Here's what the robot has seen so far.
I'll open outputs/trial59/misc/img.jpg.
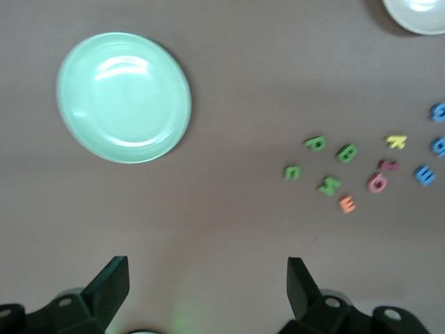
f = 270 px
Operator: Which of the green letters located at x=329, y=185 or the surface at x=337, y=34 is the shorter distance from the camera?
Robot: That's the surface at x=337, y=34.
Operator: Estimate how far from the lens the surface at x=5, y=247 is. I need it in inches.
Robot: Around 20.8 inches.
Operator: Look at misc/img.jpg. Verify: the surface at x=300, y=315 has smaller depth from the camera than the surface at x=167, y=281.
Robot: yes
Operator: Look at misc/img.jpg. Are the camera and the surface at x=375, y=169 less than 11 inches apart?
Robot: no
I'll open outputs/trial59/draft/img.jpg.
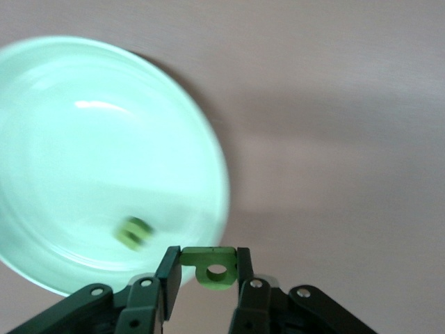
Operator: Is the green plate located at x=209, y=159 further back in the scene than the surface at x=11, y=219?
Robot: no
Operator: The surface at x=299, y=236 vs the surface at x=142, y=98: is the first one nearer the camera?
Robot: no
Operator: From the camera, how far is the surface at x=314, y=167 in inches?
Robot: 8.1 inches, roughly.
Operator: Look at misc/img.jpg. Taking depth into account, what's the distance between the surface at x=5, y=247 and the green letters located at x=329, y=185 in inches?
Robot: Just about 25.3 inches.
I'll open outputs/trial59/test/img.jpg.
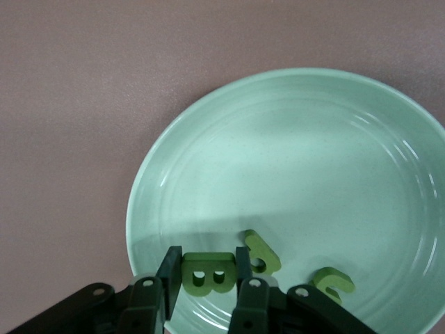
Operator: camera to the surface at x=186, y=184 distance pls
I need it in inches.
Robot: I'd say 6.9 inches.
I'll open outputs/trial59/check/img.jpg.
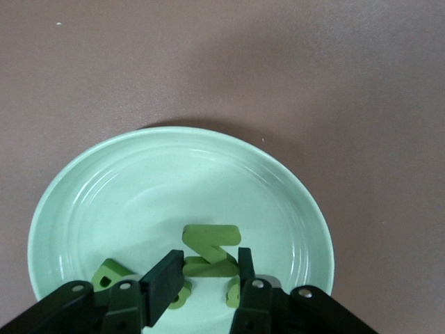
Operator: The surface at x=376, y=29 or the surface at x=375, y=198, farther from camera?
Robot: The surface at x=375, y=198 is the more distant one.
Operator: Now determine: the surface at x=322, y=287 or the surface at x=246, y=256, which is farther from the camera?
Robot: The surface at x=322, y=287 is the more distant one.
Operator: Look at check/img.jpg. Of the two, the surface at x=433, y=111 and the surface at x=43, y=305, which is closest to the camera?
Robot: The surface at x=43, y=305, by the look of it.
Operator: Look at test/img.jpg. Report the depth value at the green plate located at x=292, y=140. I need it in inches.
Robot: Roughly 6.5 inches from the viewpoint.
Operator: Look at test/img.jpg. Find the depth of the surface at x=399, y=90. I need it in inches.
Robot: Approximately 6.3 inches.
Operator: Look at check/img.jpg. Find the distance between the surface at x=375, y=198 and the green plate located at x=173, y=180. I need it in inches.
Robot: 5.6 inches
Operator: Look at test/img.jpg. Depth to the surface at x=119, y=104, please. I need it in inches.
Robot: Depth: 6.7 inches.
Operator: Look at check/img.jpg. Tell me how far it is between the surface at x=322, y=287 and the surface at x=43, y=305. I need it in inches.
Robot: It comes to 6.2 inches.
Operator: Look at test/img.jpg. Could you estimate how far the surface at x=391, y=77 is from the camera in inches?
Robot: I'd estimate 6.2 inches.
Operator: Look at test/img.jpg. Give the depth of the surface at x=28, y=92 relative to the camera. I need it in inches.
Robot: Approximately 6.8 inches.
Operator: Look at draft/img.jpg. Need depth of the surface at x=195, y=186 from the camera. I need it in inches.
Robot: About 8.2 inches.
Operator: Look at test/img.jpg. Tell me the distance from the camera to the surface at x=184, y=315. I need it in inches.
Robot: Somewhere near 7.3 inches.
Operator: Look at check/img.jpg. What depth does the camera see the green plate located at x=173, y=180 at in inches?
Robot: Looks like 7.2 inches.
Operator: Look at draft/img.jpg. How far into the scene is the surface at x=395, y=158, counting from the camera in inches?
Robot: About 8.0 inches.
